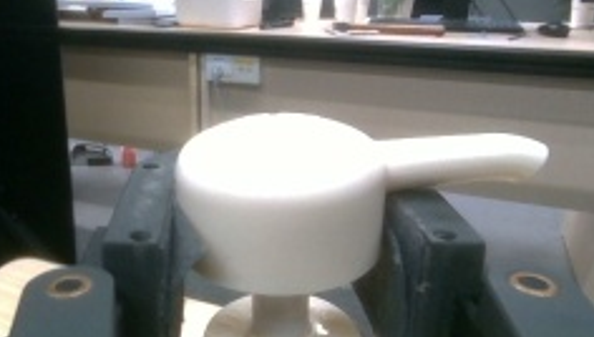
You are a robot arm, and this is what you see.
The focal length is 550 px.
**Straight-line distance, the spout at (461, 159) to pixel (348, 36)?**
1.01 m

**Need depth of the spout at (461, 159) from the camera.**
0.10 m

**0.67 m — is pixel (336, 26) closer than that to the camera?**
no

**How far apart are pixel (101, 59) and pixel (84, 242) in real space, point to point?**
0.65 m

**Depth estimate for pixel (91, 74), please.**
1.77 m

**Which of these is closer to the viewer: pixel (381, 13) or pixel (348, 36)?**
pixel (348, 36)

